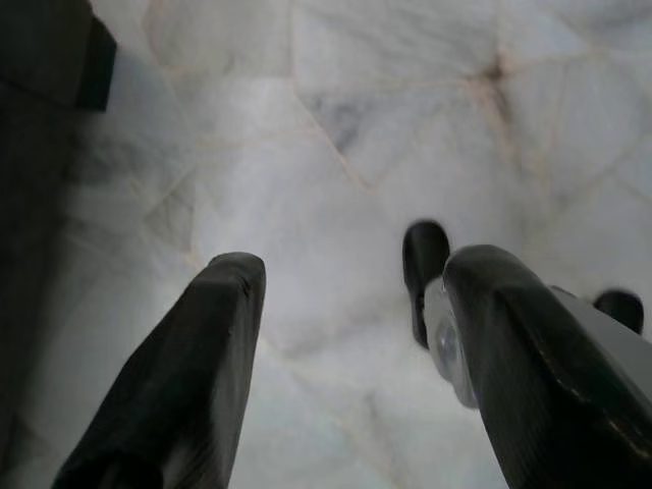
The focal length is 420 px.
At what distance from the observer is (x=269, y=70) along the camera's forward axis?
653 mm

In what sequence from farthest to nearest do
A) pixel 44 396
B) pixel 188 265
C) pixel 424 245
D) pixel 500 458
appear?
1. pixel 44 396
2. pixel 188 265
3. pixel 424 245
4. pixel 500 458

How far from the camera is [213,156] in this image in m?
0.666

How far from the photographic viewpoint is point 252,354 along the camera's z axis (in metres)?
0.090

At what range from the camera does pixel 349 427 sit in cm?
66.4

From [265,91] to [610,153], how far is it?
535 millimetres

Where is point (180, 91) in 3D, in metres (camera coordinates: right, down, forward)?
(-0.240, -0.244, 0.672)

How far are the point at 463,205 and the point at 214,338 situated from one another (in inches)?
24.20

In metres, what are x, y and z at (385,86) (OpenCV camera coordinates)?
(0.089, -0.239, 0.637)

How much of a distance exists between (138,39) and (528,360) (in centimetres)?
78.6

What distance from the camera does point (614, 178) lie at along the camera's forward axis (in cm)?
61.3

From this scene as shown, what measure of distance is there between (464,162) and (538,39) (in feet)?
0.704

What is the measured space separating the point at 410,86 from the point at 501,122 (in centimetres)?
15.0

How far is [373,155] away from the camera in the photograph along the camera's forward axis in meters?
0.641

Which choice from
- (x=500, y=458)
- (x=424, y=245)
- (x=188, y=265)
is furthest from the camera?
(x=188, y=265)

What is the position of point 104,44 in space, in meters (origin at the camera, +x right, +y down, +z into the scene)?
(-0.360, -0.316, 0.664)

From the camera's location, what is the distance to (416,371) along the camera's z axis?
647 millimetres

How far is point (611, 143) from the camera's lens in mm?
613

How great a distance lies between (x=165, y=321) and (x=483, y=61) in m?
0.681

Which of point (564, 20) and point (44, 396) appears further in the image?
point (44, 396)

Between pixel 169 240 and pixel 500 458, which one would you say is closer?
pixel 500 458

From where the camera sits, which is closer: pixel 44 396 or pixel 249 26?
pixel 249 26

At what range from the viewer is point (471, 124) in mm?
629
